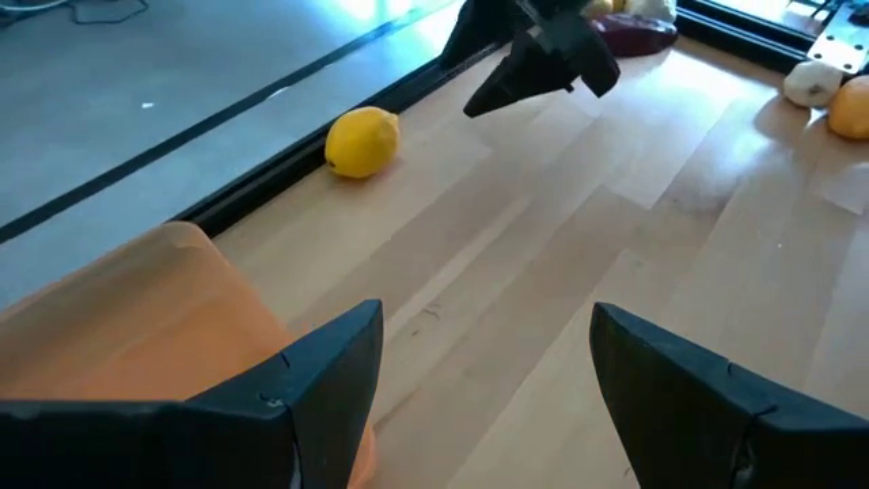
**Question:** Does the yellow lemon @ column 363, row 133 fit in 4 cm of space side to side?
(A) No (B) Yes
**Answer:** A

